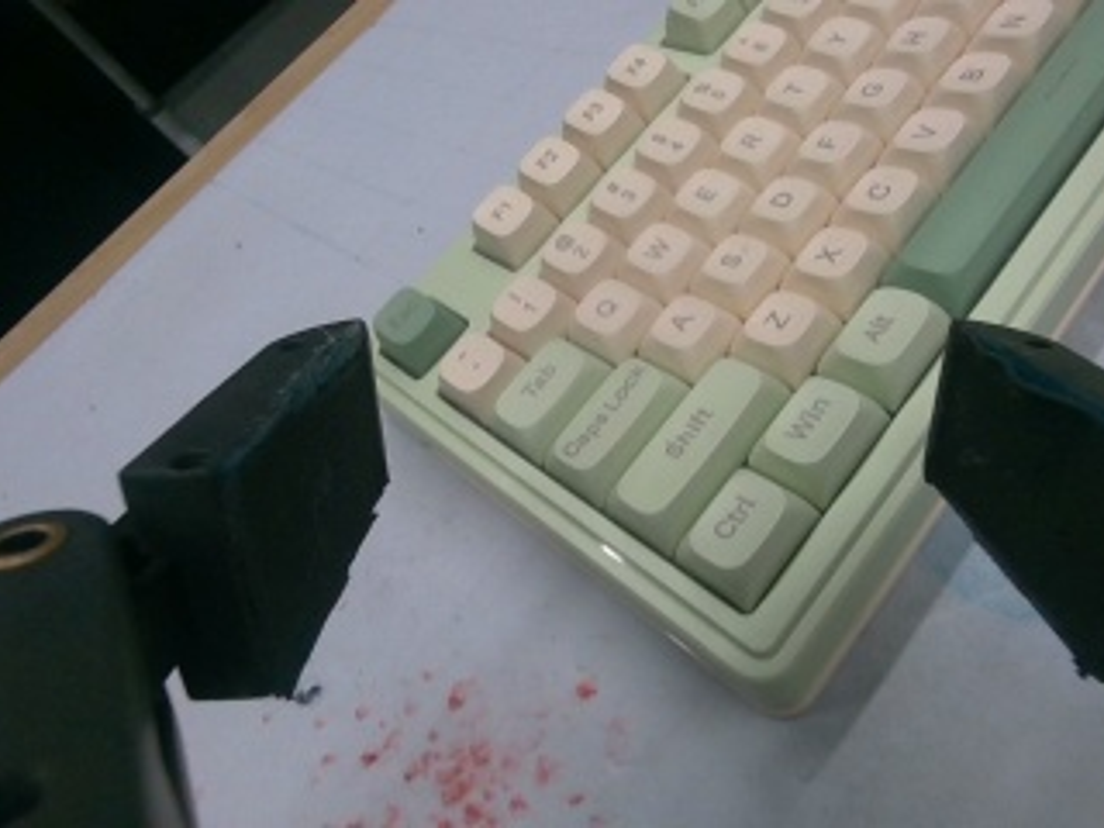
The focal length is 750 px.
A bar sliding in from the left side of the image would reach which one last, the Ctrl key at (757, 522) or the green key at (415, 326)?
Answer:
the Ctrl key
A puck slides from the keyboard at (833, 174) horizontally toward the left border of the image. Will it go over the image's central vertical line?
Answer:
yes
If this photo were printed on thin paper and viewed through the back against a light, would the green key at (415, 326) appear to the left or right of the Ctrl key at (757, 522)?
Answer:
right
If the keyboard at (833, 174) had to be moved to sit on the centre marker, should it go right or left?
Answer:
left
